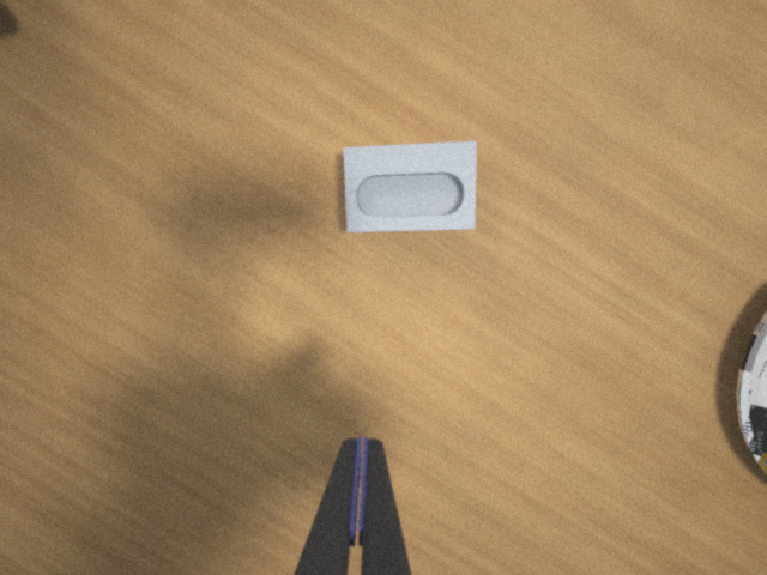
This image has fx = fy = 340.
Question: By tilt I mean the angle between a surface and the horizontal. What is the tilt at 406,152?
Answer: about 0°

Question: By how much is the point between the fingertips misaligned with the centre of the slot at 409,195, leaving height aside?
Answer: about 0.074 m

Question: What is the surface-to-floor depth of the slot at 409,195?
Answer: about 0.007 m

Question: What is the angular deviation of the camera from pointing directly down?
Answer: about 12°

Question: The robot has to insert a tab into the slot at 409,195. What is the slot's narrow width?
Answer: about 0.020 m

